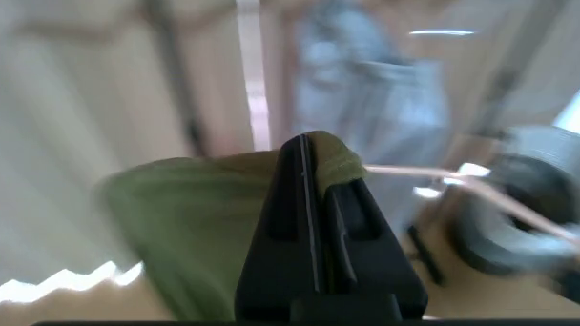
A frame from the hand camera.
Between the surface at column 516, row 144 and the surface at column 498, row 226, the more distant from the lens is the surface at column 516, row 144.
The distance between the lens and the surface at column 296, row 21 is 693 mm.
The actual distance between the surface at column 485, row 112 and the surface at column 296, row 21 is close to 818 mm.
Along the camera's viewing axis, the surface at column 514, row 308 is 1147 mm out.
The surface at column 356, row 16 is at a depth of 553 mm.
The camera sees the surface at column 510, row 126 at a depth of 1213 mm.
